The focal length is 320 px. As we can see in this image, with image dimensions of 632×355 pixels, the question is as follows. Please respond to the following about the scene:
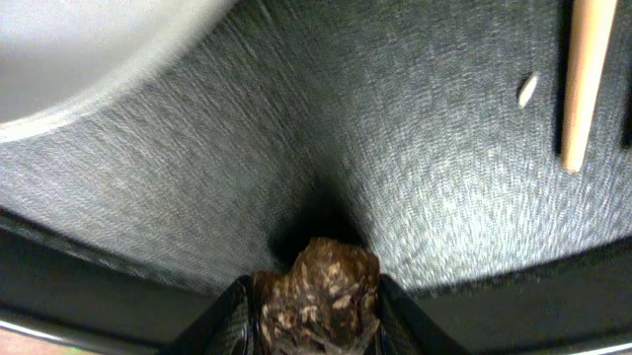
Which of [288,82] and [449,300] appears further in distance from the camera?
[449,300]

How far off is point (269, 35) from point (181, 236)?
65 mm

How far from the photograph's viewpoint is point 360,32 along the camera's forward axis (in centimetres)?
6.8

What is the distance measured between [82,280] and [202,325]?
64 millimetres

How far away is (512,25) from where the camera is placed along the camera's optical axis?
67 mm

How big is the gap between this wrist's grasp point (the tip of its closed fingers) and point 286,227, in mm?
21

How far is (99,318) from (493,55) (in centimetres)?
12.8

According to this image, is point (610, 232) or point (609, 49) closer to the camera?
point (609, 49)

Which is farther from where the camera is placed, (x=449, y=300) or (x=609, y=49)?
(x=449, y=300)

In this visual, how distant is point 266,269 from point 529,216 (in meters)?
0.082

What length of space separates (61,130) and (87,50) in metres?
0.026

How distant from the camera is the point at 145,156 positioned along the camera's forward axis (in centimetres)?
8.4

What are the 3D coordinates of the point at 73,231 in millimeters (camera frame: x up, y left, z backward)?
(-16, 75, -98)

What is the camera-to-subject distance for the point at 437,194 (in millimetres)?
89

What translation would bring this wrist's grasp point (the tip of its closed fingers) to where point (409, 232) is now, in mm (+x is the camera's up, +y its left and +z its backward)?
(17, -29, -1)

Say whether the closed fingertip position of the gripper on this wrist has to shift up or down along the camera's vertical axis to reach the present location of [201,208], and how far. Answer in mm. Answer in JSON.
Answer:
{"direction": "up", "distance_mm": 25}

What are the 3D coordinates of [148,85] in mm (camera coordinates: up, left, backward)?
(22, 39, -75)

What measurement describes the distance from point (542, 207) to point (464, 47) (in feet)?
0.175

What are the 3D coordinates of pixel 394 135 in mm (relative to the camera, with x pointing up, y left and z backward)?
(11, -19, -80)

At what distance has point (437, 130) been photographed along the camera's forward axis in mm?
79

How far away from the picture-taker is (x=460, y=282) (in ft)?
0.350

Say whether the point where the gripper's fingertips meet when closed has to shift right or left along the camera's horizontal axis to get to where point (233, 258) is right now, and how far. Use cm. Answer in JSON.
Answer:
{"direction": "left", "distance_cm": 2.6}

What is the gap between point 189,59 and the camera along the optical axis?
0.071 metres

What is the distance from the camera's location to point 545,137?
0.080 m

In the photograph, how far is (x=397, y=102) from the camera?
7.6cm
